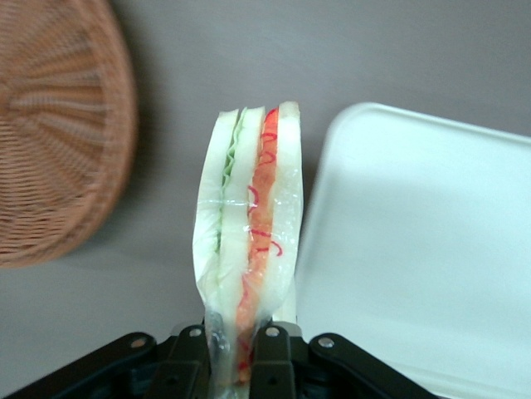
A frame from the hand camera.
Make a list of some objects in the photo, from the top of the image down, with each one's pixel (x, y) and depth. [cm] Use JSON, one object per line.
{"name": "brown wicker basket", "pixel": [68, 99], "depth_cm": 27.8}
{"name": "white plastic tray", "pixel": [416, 250], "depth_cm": 30.3}

